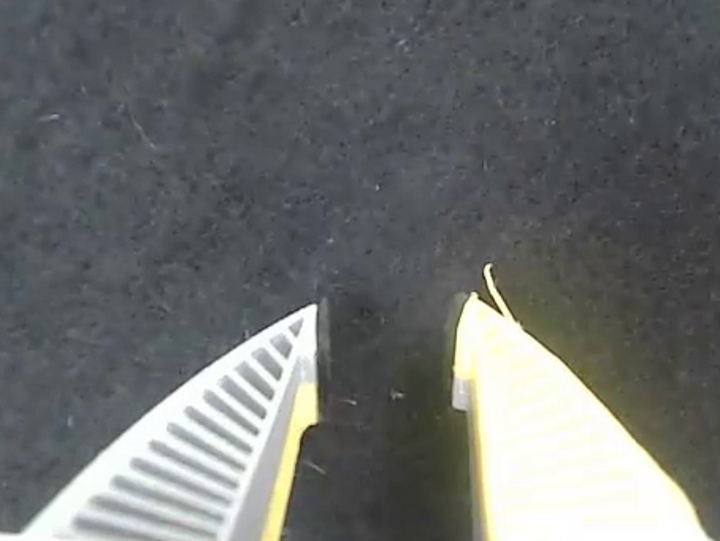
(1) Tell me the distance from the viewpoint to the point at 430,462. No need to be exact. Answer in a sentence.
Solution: The point at 430,462 has a depth from the camera of 5 inches.
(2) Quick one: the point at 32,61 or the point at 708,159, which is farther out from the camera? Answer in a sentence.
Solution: Of the point at 708,159 and the point at 32,61, the camera is farther from the point at 708,159.
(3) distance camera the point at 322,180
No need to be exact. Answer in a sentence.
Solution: The estimated depth of the point at 322,180 from the camera is 5 inches.
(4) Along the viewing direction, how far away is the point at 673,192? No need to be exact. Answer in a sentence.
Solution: The depth of the point at 673,192 is 5 inches.
